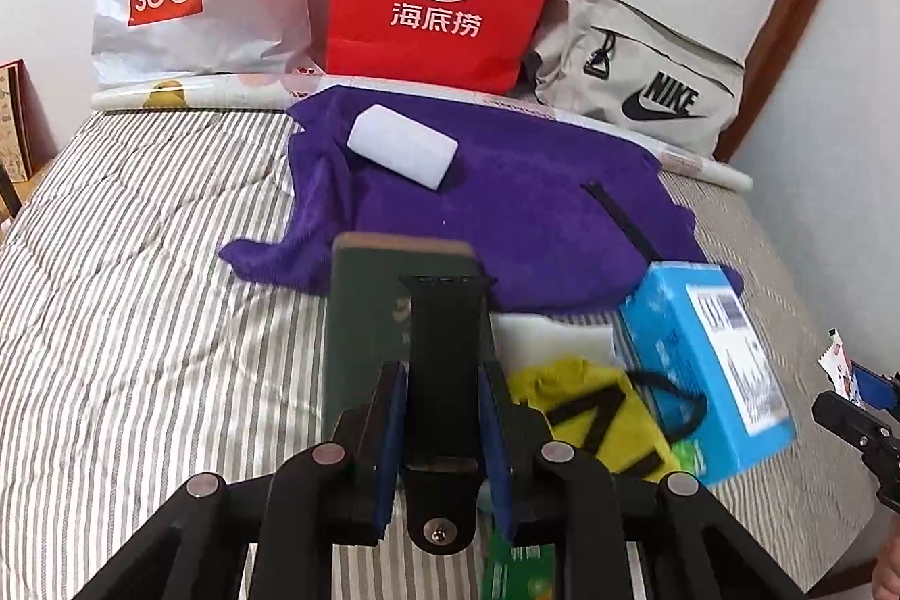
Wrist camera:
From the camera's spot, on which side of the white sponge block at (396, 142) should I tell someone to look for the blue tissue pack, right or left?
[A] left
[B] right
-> [B] right
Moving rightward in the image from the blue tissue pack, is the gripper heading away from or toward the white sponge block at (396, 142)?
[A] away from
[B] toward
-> [A] away from
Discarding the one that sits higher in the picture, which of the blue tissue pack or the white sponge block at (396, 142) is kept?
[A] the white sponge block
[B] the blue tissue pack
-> [B] the blue tissue pack
